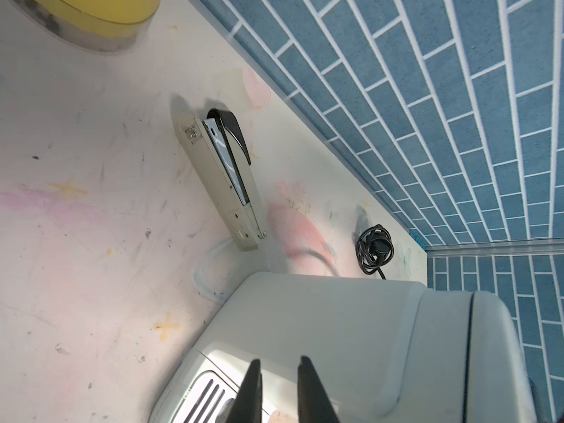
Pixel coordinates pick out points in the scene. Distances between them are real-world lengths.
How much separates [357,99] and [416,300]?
31.8 centimetres

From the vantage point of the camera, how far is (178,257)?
237 millimetres

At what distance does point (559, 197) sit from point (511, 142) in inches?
9.29

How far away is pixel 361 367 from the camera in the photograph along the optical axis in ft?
0.448

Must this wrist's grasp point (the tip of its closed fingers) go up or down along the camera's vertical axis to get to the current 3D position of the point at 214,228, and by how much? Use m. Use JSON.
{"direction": "up", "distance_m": 0.037}

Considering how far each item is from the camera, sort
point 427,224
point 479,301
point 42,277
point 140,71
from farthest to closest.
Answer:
point 427,224 → point 140,71 → point 42,277 → point 479,301

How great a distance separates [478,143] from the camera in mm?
425

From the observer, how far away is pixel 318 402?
0.065 m

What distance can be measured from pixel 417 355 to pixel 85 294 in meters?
0.240

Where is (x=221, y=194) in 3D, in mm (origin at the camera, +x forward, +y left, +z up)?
(269, 69, 17)

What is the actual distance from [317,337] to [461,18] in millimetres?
346

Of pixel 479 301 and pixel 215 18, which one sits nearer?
pixel 479 301

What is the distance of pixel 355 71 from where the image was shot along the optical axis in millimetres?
346

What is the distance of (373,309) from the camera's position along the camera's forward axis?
165mm

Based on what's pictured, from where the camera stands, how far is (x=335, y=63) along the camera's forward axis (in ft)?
1.120

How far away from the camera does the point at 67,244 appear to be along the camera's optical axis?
0.592ft

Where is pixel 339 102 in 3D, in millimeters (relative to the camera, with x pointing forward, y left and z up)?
(398, -93, 165)

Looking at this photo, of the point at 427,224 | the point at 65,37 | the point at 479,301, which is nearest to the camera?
the point at 479,301

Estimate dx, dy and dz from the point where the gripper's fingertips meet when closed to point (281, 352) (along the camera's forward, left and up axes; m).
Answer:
(0.081, 0.000, -0.044)

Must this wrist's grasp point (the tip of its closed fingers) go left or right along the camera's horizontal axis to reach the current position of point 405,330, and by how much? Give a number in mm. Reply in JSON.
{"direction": "right", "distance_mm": 79}

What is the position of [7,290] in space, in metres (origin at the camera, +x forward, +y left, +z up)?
(0.155, 0.186, -0.050)

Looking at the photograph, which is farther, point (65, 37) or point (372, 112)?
point (372, 112)

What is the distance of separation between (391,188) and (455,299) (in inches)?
19.11

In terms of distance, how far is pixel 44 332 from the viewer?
0.534 feet

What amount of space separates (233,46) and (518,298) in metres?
0.939

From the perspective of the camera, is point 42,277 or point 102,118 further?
point 102,118

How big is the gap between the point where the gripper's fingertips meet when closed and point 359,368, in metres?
0.072
